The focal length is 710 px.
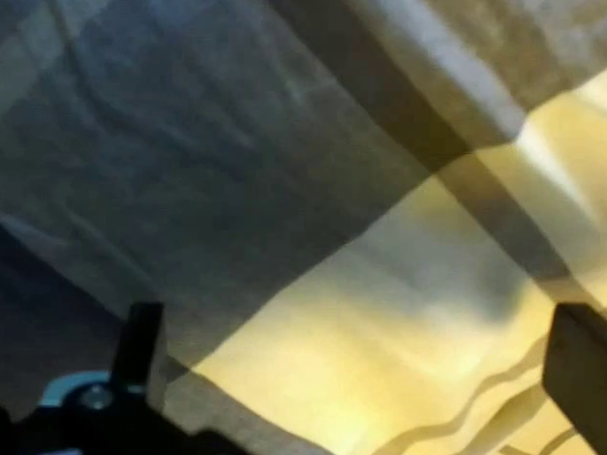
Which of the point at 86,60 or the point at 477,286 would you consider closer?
the point at 86,60

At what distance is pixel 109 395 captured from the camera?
11.2 cm

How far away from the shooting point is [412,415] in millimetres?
197

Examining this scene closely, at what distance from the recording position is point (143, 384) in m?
0.122

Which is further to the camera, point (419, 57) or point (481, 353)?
point (481, 353)

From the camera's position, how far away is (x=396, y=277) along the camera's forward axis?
0.537 feet

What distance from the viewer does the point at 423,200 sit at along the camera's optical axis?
0.151m

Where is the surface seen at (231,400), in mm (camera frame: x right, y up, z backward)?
(-18, -44, -179)

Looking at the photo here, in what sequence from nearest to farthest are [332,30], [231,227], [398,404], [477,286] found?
1. [332,30]
2. [231,227]
3. [477,286]
4. [398,404]

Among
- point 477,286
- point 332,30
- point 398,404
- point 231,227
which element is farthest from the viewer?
point 398,404

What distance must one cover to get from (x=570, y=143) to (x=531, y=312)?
0.174 ft

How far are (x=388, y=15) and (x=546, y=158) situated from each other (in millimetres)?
45

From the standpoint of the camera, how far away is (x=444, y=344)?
0.182m

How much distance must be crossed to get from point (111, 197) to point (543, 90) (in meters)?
0.085

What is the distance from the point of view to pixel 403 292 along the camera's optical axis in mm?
167

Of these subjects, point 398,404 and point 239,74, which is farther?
point 398,404

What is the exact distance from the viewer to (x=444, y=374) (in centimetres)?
18.9

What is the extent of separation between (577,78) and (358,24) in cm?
4.2

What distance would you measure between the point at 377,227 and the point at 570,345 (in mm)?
47

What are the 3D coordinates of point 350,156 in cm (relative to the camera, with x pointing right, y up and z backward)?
(0.9, 1.4, -14.0)

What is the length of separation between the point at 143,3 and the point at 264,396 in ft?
0.333

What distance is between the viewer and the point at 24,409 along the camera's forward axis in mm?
176

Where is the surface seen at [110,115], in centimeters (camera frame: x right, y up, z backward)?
(-3.7, 2.1, -13.3)
